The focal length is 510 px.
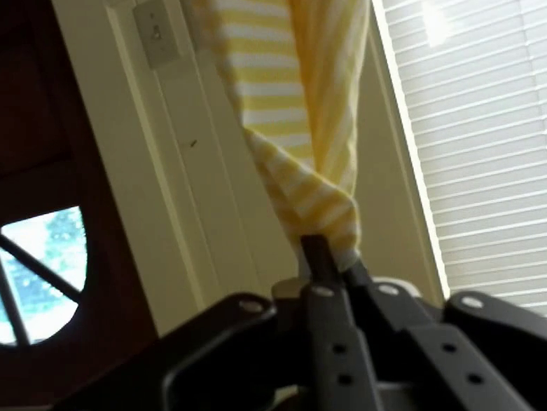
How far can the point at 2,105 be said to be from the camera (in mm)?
1154

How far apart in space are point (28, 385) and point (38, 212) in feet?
1.540

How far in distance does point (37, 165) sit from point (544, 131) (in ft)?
3.295

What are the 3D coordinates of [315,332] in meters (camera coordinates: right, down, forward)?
(0.008, 0.025, 0.104)

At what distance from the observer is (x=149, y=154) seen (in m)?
0.912

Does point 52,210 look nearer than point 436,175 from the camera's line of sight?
No

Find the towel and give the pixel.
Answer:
(272, 69)

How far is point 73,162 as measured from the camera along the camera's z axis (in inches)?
42.85

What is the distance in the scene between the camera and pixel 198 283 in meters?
0.944

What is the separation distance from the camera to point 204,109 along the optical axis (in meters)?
0.870

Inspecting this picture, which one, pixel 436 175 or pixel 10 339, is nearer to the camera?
pixel 436 175

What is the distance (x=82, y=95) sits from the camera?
100.4 cm

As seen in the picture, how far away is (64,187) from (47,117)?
0.160m

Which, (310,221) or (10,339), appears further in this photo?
(10,339)

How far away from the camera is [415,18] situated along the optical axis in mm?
784

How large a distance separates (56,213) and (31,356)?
399 mm

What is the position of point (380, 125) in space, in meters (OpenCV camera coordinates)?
(0.162, -0.121, 0.796)

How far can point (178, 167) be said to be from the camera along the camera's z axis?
906 millimetres
